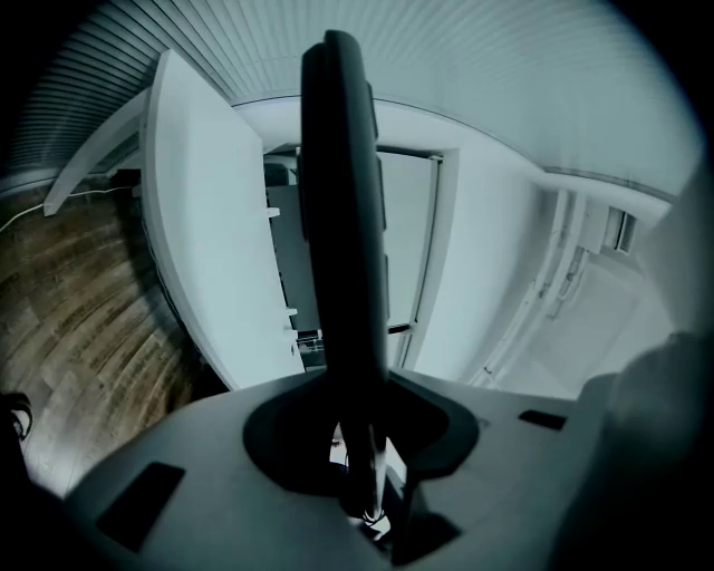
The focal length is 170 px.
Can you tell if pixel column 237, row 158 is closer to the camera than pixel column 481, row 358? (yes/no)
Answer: Yes.
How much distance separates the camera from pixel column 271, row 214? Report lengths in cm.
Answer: About 67.4 centimetres.
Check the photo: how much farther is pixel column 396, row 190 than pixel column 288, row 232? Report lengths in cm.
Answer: About 16.6 centimetres.
